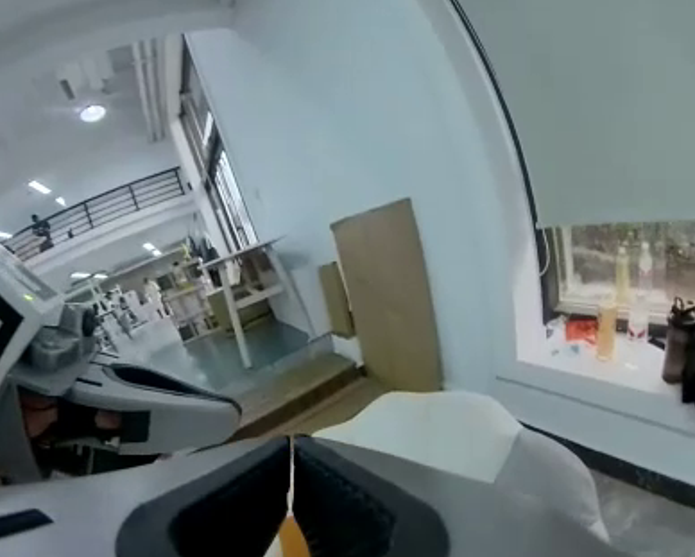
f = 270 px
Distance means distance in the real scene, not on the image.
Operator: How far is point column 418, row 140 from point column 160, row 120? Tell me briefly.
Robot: ~6.71m
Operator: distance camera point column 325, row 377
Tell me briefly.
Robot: It's roughly 1.58m from the lens.
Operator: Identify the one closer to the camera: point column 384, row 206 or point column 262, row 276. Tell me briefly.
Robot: Point column 384, row 206 is in front.
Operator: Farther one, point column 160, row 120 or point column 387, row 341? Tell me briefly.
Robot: Looks like point column 160, row 120.
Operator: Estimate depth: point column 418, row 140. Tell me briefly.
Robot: 0.96m.
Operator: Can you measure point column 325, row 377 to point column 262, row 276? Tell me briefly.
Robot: Roughly 1.31m.
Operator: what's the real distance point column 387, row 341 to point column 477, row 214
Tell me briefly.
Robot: It's about 0.86m.
